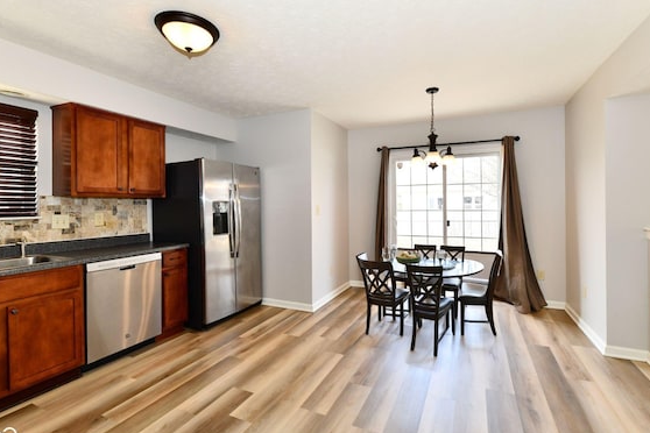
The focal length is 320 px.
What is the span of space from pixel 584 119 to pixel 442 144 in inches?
67.0

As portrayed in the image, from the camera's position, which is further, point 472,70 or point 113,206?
point 113,206

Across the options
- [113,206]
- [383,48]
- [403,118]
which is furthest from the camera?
[403,118]

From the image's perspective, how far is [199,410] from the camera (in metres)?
2.28

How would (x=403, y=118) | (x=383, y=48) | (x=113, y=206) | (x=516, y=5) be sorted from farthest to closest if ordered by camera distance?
1. (x=403, y=118)
2. (x=113, y=206)
3. (x=383, y=48)
4. (x=516, y=5)

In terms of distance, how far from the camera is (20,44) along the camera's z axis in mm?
2603

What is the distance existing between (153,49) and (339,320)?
3.26m

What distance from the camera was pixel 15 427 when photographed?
2.19m

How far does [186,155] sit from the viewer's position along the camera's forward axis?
179 inches

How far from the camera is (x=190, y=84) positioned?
3382 mm

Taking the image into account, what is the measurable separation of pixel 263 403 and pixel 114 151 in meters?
2.77

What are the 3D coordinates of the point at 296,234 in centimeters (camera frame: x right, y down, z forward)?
(-37, 24, 431)

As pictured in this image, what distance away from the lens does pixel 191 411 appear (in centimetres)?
228

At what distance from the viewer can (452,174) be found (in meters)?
4.75

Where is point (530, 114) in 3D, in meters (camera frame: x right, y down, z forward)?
(2.79, -1.38, 4.20)

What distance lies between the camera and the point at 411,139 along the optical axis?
16.3ft

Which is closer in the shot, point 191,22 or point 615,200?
point 191,22

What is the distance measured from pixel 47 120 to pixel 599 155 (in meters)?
5.19

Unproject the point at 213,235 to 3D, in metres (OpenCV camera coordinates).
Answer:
(-1.26, 0.22, 3.76)

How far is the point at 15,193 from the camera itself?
2945 millimetres

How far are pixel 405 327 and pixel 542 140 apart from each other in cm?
307

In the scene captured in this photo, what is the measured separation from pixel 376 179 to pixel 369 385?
335cm
